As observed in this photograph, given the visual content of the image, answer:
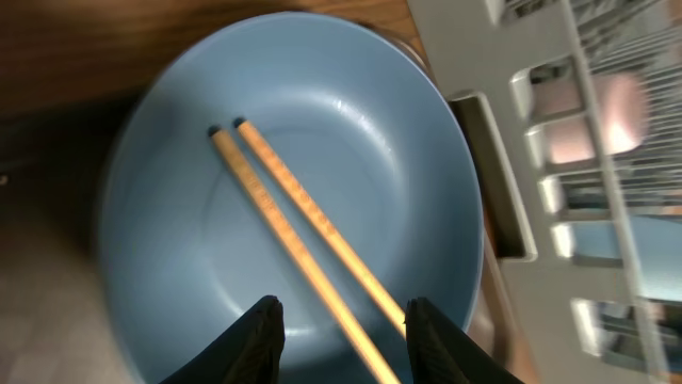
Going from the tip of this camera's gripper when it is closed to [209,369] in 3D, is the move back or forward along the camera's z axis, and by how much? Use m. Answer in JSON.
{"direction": "back", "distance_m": 0.036}

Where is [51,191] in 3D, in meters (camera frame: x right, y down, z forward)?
(-0.116, 0.000, 0.135)

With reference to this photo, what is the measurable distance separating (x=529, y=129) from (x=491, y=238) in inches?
4.30

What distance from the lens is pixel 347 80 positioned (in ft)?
0.649

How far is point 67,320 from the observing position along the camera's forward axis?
0.135 meters

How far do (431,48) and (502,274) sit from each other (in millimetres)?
211

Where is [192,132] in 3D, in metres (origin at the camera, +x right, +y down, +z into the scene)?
(-0.068, -0.027, 0.156)

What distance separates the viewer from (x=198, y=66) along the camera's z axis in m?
0.130

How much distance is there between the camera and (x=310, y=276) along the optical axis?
0.165 metres

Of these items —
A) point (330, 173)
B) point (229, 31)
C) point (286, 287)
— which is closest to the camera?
point (229, 31)

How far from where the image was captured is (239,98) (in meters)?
0.171

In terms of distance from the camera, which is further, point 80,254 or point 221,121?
point 221,121

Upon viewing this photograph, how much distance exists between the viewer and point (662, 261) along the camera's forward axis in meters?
0.264

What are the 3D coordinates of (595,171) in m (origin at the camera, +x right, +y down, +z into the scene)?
(0.171, -0.014, 0.234)

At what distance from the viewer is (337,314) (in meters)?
0.166

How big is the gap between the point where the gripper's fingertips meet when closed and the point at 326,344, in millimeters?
117

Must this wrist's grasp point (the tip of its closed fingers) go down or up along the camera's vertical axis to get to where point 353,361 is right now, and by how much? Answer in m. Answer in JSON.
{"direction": "down", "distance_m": 0.064}

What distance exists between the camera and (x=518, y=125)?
0.826ft

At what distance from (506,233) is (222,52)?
27.3 centimetres

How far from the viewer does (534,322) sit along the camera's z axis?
0.321 meters

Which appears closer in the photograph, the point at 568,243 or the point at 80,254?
the point at 80,254

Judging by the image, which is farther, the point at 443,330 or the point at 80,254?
the point at 80,254

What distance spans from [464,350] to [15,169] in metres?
0.165

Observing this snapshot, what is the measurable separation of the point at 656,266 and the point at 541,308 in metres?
0.091

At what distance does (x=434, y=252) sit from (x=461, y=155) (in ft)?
0.215

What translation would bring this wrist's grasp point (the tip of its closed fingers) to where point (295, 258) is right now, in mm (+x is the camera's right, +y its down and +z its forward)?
(-22, -2, 71)

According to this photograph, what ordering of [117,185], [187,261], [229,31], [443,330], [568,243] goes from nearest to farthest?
1. [443,330]
2. [117,185]
3. [229,31]
4. [187,261]
5. [568,243]
